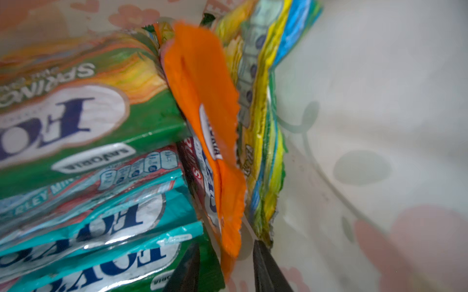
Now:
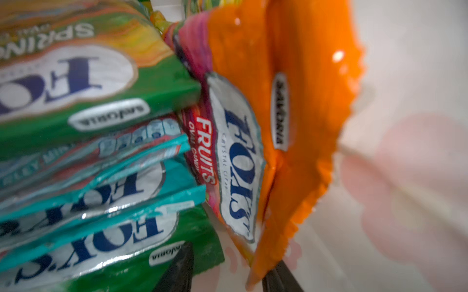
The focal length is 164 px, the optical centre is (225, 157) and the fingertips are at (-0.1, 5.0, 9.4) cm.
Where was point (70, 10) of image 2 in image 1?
[79, 51]
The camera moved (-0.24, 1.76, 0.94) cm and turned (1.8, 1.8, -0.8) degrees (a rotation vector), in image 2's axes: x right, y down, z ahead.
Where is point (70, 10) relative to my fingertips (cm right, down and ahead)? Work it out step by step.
Match in image 1: (79, 51)
Lens distortion: small
Corrected for the turn = (79, 51) rotated by (-1.8, -1.8, 0.8) degrees = (74, 53)
Parallax in y = 53 - 10 = 43 px
Pixels from centre = 53 - 157 = -104 px
Depth = (focal length · move down - pixels from centre · move ahead) / parallax = (164 · 1.76 - (-104) · 0.94) / 43 = (288.64 - (-97.76)) / 43 = 386.4 / 43 = 9.0 cm
Right of the camera ≈ -8.4 cm
Down from the camera ≈ -7.6 cm
Offset = (right, down, depth) - fingertips = (-8.4, -7.6, 9.0) - (-0.1, 5.0, 9.4) = (-8.3, -12.6, -0.4) cm
Is that point where the fingertips would close? no
